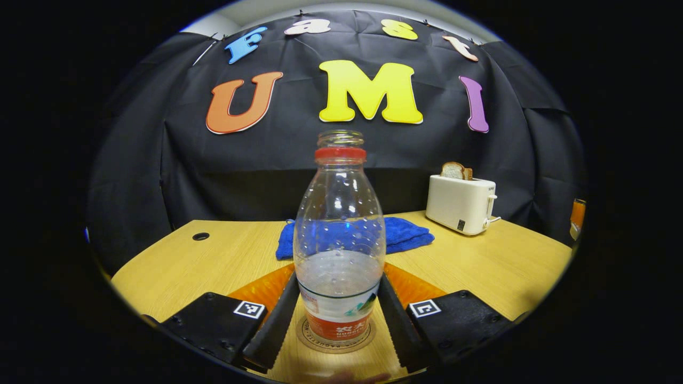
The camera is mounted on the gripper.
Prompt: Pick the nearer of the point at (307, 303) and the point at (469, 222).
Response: Closer: the point at (307, 303)

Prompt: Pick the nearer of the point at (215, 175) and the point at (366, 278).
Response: Closer: the point at (366, 278)

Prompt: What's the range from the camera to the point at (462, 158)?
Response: The point at (462, 158) sits about 477 mm away.

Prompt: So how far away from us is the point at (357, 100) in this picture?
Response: I'd estimate 424 mm.

